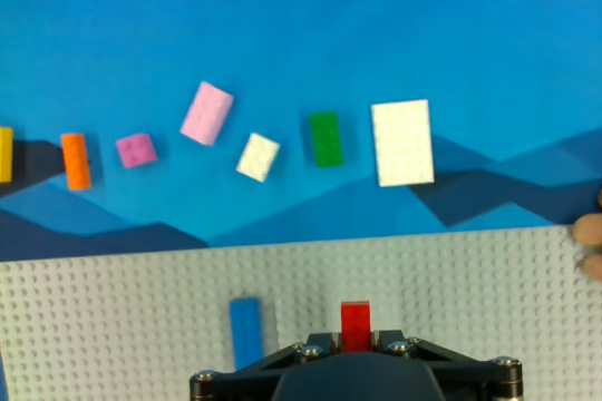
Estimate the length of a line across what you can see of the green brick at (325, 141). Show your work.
True size ≈ 3.1 cm
Endpoints: (322, 113), (329, 166)
Size in the image = √((329 − 322)² + (166 − 113)²) = 53 px
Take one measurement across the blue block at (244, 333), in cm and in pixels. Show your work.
True size ≈ 1.7 cm
Endpoints: (232, 334), (261, 332)
Size in the image = √((261 − 232)² + (334 − 332)²) = 29 px
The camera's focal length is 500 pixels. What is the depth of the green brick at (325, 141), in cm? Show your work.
Distance from the camera = focal length × true size ÷ size in the image = 500 × 3.1 ÷ 53 = 29.2 cm
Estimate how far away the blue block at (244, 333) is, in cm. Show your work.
Distance from the camera = focal length × true size ÷ size in the image = 500 × 1.7 ÷ 29 = 29.3 cm
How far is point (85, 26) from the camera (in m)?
0.30
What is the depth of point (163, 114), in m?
0.31
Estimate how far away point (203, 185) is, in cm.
31.0
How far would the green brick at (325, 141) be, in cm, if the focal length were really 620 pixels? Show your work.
Distance from the camera = focal length × true size ÷ size in the image = 620 × 3.1 ÷ 53 = 36.3 cm
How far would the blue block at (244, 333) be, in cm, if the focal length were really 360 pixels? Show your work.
Distance from the camera = focal length × true size ÷ size in the image = 360 × 1.7 ÷ 29 = 21.1 cm
